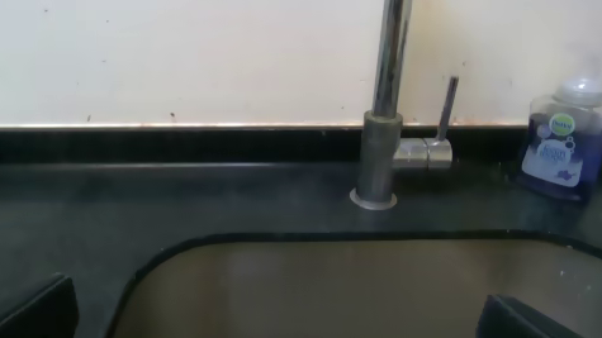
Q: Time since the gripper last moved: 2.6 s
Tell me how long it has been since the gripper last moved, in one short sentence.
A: The gripper last moved 2.6 s ago.
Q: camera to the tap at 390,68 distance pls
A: Roughly 15.0 inches.
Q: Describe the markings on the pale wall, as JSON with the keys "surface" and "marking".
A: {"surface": "pale wall", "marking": "a few small dark specks"}
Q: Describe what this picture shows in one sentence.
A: A metal tap stands on a dark countertop behind a sink, with a pump bottle to the right and a pale wall behind.
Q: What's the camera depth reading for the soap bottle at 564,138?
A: Roughly 17.5 inches.
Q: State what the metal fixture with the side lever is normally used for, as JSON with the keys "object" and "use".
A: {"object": "tap", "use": "turning the flow of water on and off"}
